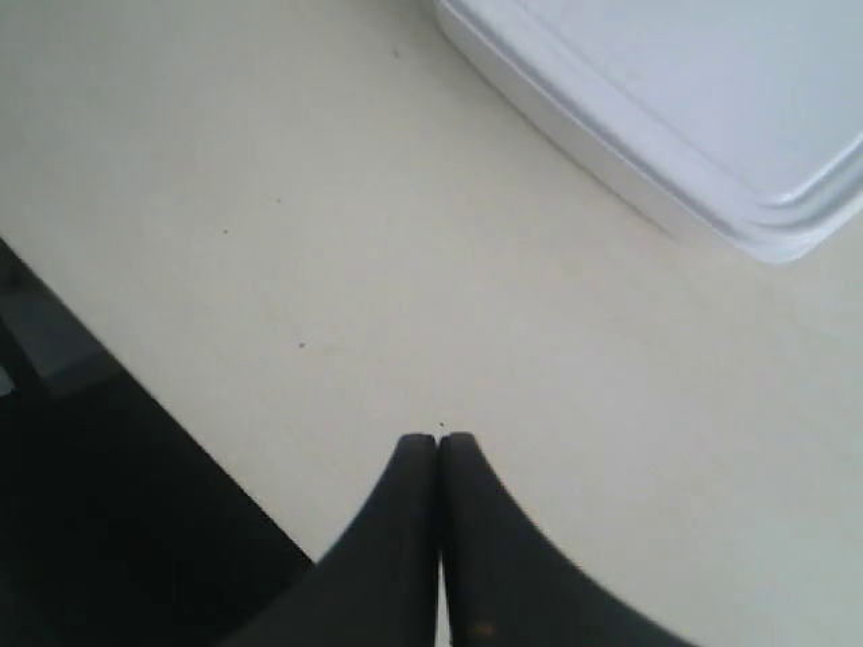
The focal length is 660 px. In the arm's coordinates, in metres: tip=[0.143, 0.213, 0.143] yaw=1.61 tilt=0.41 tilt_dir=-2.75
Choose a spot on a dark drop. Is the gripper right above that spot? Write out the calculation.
Dark drop: pixel (81, 472)
Going straight down, the gripper lands at: (483, 388)
Offset right in the image ≈ -0.196 m
Offset up in the image ≈ -0.047 m
Image right, in the arm's axes = (cos(yaw), sin(yaw)) = (cos(1.61), sin(1.61)) = (-0.039, 0.999)
Image up, in the arm's axes = (-sin(yaw), cos(yaw)) = (-0.999, -0.039)
Move = offset right * image right + offset up * image up = -0.196 * (-0.039, 0.999) + (-0.047) * (-0.999, -0.039) = (0.055, -0.194) m
New position = tip + move = (0.143, 0.213) + (0.055, -0.194) = (0.198, 0.019) m
Length of the move = sqrt(0.055^2 + (-0.194)^2) = 0.202 m
Lined up (within 0.02 m)? 0.202 >= 0.02, so no
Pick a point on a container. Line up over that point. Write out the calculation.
Container: pixel (701, 109)
Going straight down, the gripper lands at: (483, 388)
Offset right in the image ≈ 0.073 m
Offset up in the image ≈ 0.100 m
Image right, in the arm's axes = (cos(yaw), sin(yaw)) = (cos(1.61), sin(1.61)) = (-0.039, 0.999)
Image up, in the arm's axes = (-sin(yaw), cos(yaw)) = (-0.999, -0.039)
Move = offset right * image right + offset up * image up = 0.073 * (-0.039, 0.999) + 0.100 * (-0.999, -0.039) = (-0.103, 0.069) m
New position = tip + move = (0.143, 0.213) + (-0.103, 0.069) = (0.040, 0.282) m
Length of the move = sqrt((-0.103)^2 + 0.069^2) = 0.124 m
Lined up before moving (within 0.02 m)? 0.124 >= 0.02, so no
